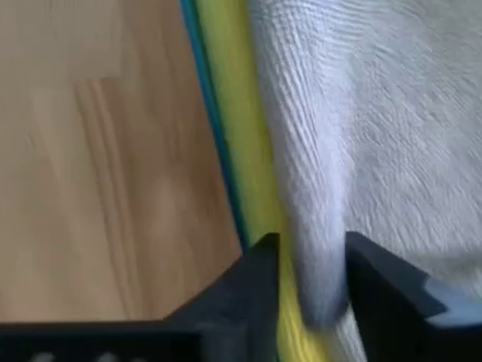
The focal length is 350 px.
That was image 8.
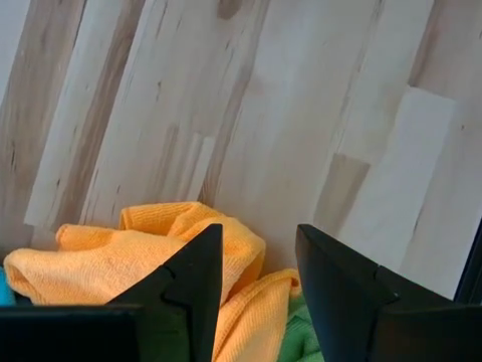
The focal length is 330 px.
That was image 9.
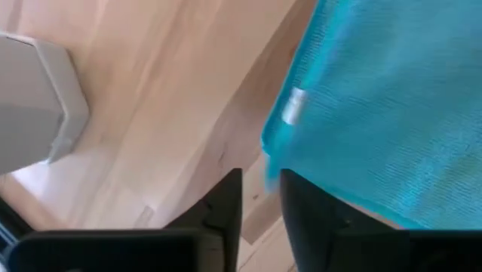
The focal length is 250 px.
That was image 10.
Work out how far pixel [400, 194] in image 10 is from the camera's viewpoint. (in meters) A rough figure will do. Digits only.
0.16

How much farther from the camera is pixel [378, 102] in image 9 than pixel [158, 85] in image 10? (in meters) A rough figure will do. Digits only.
0.06

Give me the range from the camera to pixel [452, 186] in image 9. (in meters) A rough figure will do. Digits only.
0.27

